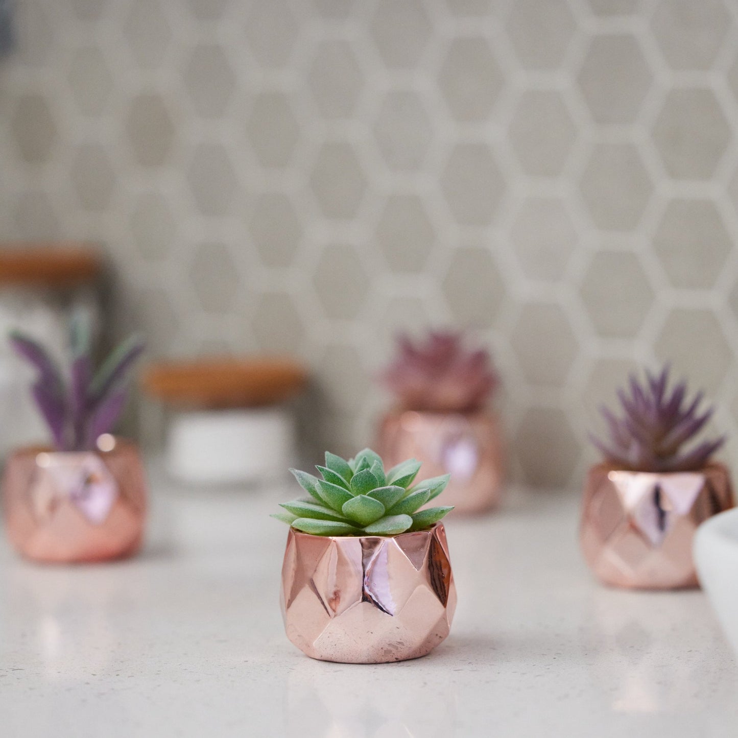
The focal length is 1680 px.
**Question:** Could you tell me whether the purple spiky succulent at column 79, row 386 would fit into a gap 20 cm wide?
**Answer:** Yep.

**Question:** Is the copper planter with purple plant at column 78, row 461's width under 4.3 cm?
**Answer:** Nope.

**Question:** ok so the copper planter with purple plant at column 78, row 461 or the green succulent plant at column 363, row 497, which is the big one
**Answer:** The copper planter with purple plant.

